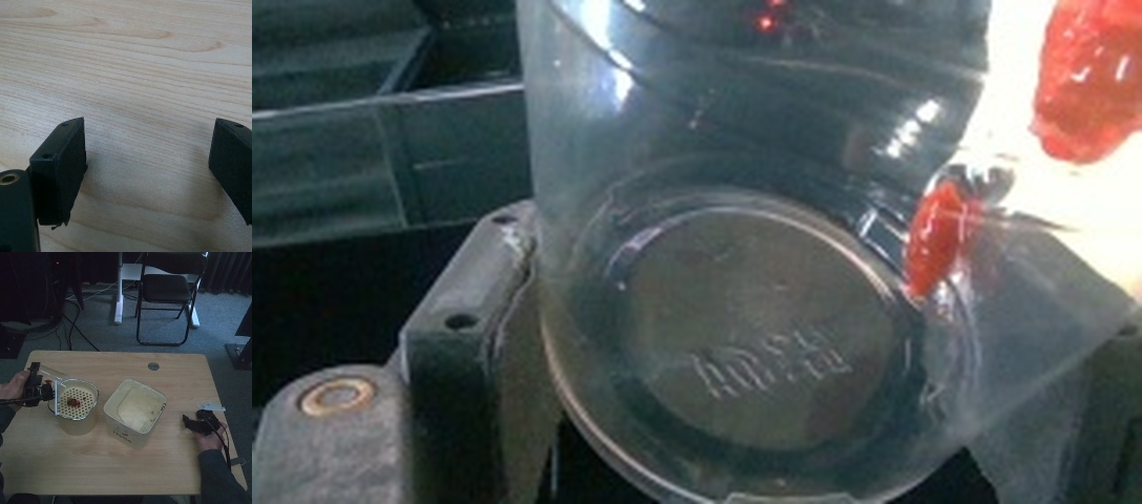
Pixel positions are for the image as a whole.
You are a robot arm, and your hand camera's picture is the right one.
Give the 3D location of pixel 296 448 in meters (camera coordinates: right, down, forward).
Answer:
(-0.034, 0.017, 0.065)

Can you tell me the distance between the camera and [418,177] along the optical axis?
1.49m

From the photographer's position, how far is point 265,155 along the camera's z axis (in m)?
1.93

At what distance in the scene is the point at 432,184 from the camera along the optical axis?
1491 millimetres

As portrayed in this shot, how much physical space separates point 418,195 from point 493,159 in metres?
0.19

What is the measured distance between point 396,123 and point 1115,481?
60.23 inches

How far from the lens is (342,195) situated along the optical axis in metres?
2.01

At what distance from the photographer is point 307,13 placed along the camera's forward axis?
1787 millimetres

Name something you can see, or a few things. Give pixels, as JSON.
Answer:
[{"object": "clear plastic cup", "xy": [747, 162]}]

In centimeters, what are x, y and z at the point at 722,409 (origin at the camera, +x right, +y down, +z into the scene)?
(0.3, 1.7, 8.7)

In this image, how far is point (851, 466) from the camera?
0.09 meters

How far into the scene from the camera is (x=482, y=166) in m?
1.46

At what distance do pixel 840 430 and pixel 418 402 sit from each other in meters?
0.04

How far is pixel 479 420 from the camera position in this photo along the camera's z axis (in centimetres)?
7.8

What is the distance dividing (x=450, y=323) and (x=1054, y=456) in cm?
6.5
